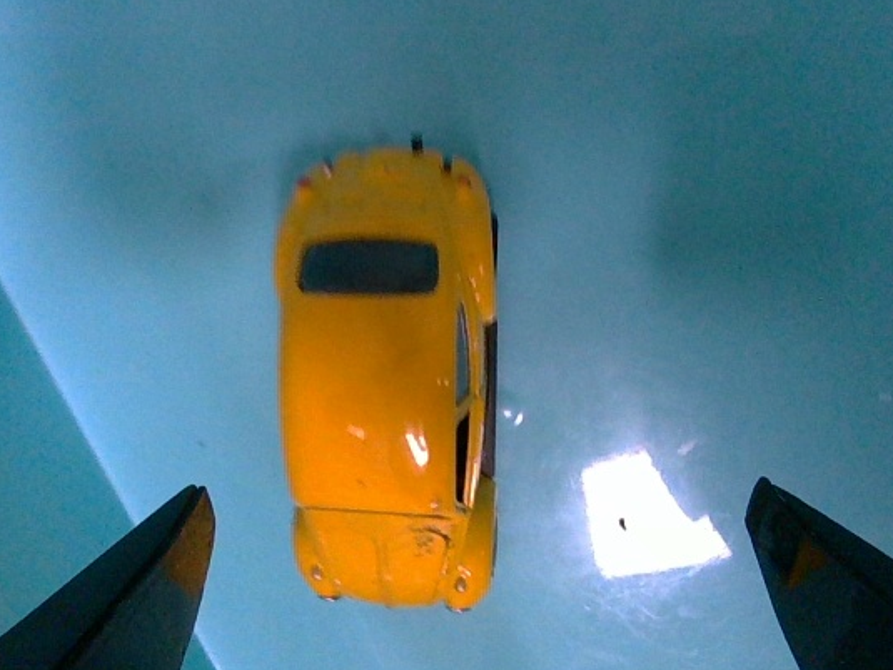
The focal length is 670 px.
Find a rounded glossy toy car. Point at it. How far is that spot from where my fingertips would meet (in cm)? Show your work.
Where the fingertips would meet: at (468, 491), depth ≈ 10.2 cm
Rounded glossy toy car: at (386, 241), depth ≈ 12.2 cm
Ahead = object depth − fingertip depth = 12.2 − 10.2 = 2.0 cm
Right of the fingertips ≈ -1.3 cm
Down from the fingertips ≈ -4.1 cm
Distance = √(ahead² + right² + down²) = √(2.0² + (-1.3)² + (-4.1)²) = 4.7 cm
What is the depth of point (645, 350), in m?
0.15
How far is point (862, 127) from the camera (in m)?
0.13
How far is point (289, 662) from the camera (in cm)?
19.0
